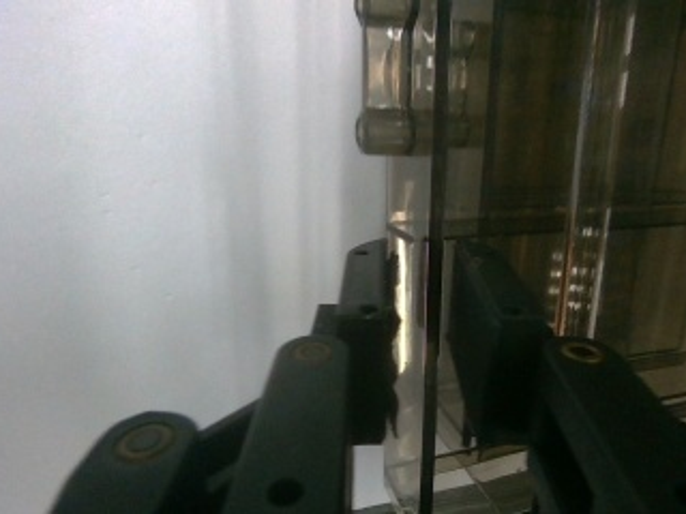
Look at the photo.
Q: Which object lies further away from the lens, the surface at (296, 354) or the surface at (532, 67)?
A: the surface at (532, 67)
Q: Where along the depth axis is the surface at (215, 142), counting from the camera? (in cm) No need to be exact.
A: 17 cm
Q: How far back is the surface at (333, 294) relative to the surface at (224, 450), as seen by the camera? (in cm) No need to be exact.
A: 13 cm
